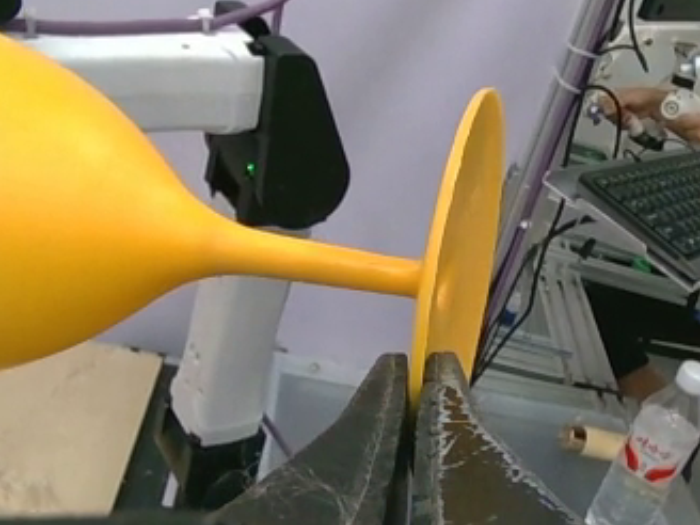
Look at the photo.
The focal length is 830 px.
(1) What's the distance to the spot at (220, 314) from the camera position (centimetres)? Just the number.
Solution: 60.7
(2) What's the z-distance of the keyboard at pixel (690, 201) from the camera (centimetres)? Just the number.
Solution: 78.1
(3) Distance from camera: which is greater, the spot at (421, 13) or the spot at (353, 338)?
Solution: spot at (353, 338)
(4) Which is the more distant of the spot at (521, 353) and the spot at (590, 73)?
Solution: spot at (521, 353)
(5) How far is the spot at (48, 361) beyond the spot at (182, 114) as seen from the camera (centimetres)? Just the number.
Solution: 43.8
